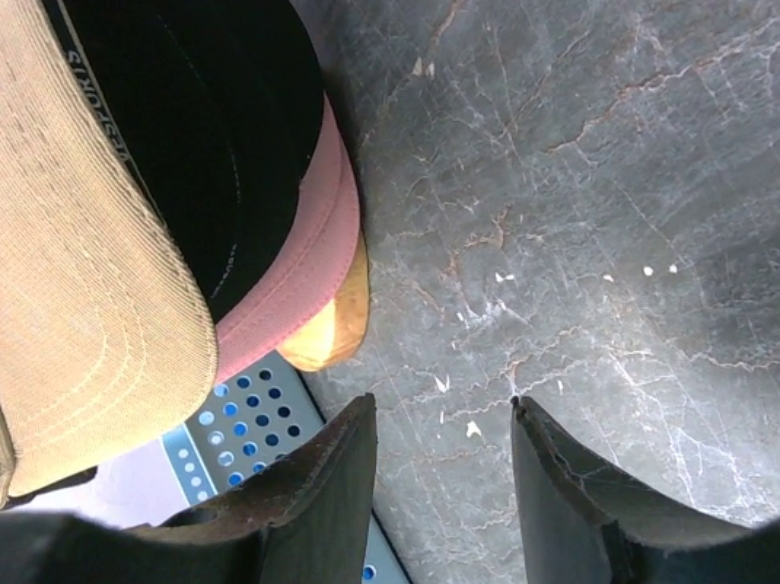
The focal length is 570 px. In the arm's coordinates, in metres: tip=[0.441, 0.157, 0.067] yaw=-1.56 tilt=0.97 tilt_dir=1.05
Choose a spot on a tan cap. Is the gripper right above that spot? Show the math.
Tan cap: at (102, 350)
Going straight down, the gripper lands at: (583, 355)
Error right in the picture: about -0.054 m
Error up in the picture: about 0.019 m
Picture right, in the arm's axes = (cos(yaw), sin(yaw)) = (cos(-1.56), sin(-1.56)) = (0.011, -1.000)
Picture up, in the arm's axes = (-sin(yaw), cos(yaw)) = (1.000, 0.011)
Move = error right * picture right + error up * picture up = -0.054 * (0.011, -1.000) + 0.019 * (1.000, 0.011) = (0.018, 0.054) m
Target = tip + move = (0.441, 0.157) + (0.018, 0.054) = (0.459, 0.211) m
Distance to move = sqrt(0.018^2 + 0.054^2) = 0.057 m
Lined up (within 0.02 m)? 0.057 >= 0.02, so no
